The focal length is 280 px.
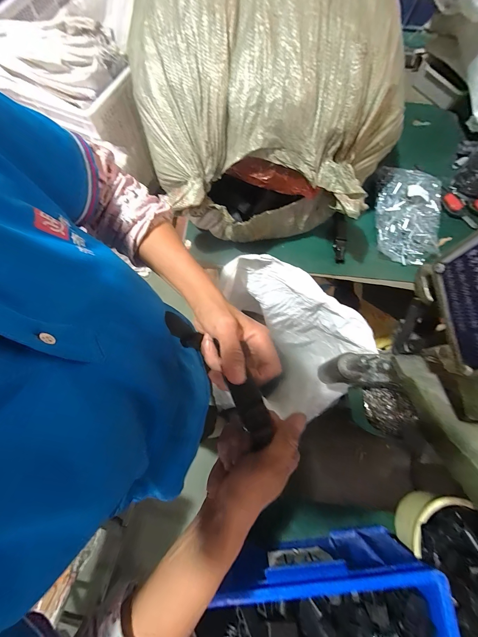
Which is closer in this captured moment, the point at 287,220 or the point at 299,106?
the point at 299,106

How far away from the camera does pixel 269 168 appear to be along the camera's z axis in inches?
18.85

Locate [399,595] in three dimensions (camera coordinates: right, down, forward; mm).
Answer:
(202, 349, 352)

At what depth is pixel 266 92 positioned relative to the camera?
398mm

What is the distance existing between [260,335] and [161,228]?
17.6cm

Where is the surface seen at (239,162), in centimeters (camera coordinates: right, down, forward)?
(0.0, -27.7, 48.2)

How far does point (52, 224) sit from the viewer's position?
0.693 ft

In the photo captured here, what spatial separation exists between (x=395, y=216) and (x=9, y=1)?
4.378ft

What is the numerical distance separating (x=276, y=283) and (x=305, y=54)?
38.2 cm

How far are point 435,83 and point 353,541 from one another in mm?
933

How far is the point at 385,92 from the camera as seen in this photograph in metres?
0.416

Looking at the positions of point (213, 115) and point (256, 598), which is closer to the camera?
point (256, 598)

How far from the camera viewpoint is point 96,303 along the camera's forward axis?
0.703ft

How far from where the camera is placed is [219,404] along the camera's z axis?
1.238 metres

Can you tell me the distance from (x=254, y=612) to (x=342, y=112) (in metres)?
0.678

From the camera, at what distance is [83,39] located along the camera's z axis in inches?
31.67

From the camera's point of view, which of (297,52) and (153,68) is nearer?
(297,52)

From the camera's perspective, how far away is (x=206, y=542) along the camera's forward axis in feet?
0.795

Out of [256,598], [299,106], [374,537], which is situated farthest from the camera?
[374,537]

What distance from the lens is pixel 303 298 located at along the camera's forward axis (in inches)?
23.96

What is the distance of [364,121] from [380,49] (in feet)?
0.287

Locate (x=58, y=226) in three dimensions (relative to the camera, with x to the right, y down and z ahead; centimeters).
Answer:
(-14.1, -7.2, 21.6)

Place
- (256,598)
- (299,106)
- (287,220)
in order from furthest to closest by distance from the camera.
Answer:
(287,220) > (299,106) > (256,598)
